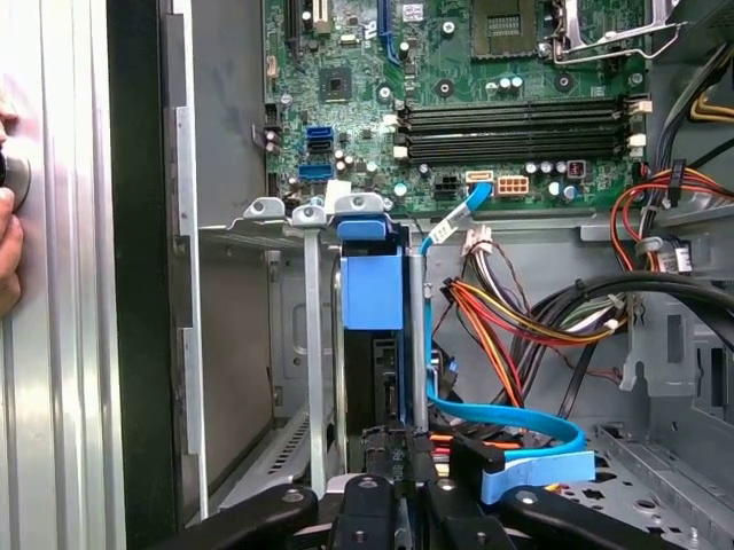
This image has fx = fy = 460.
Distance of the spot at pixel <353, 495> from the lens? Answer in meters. around 0.107 m
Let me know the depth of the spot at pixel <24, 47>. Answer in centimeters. around 34.0 cm
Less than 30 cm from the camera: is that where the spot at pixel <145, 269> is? yes
